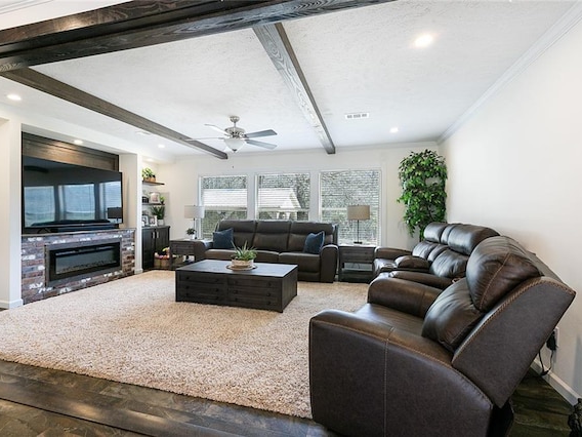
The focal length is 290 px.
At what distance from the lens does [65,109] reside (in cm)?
377

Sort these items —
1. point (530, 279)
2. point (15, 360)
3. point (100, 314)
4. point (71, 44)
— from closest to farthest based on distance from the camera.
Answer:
point (530, 279) < point (71, 44) < point (15, 360) < point (100, 314)

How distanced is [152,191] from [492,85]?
673 centimetres

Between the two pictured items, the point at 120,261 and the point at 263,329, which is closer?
the point at 263,329

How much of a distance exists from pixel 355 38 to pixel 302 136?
2.91 meters

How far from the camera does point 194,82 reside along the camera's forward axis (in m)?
3.03

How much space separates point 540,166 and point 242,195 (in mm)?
5342

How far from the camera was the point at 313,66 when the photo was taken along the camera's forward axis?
8.92 feet

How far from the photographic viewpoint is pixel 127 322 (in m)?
3.05

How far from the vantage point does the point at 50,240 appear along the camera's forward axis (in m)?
4.04

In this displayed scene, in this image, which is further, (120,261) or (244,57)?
(120,261)

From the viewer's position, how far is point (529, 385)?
2.12 metres

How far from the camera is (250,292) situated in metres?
3.58

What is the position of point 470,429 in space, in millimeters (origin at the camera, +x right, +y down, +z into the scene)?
(758, 890, 1249)

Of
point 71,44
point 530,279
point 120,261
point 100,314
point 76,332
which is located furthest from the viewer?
point 120,261

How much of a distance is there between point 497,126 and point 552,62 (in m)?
0.93

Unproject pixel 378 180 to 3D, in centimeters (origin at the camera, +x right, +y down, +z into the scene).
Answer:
(174, -77, 585)

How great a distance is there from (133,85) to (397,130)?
3852 millimetres

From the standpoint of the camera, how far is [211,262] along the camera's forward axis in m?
4.42

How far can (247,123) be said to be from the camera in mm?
4423

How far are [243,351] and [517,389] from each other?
79.4 inches

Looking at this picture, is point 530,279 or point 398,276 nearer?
point 530,279

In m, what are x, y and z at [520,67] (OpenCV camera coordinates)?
(2.02, -1.33, 2.62)
